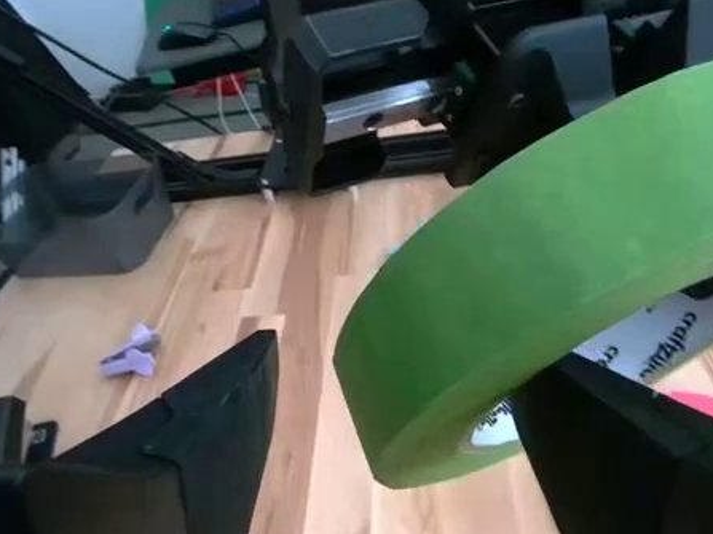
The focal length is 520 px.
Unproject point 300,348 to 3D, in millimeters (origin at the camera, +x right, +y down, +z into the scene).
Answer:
(-50, 73, 461)

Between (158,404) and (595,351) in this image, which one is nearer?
(158,404)

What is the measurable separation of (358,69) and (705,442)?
11.9 centimetres

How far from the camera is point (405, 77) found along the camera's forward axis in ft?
0.496

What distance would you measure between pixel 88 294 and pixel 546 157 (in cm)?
59.5

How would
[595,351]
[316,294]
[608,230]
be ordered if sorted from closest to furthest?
[608,230]
[595,351]
[316,294]

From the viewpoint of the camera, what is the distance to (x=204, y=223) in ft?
2.100

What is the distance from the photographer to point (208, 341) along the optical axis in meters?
0.484

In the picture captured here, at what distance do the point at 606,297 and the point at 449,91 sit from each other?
103 mm

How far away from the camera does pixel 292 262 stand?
0.556m

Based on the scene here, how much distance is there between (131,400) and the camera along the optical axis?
445 mm

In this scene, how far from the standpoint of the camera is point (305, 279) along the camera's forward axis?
530 millimetres

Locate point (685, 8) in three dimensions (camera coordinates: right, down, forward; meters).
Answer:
(0.095, -0.075, 0.148)

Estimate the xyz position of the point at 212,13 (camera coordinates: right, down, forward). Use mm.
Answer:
(-305, -539, 1078)

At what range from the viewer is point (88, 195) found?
2.242ft

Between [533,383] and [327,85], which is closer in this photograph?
[533,383]

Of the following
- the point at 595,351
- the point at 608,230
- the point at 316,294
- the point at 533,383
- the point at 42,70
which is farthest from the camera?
the point at 42,70

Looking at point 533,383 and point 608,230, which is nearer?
point 608,230

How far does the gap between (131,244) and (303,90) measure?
50.8 centimetres

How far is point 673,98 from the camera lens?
2.78 inches

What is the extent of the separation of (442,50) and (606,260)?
10.4 cm

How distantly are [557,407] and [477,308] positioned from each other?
0.082 feet

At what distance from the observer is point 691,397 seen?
0.344 meters
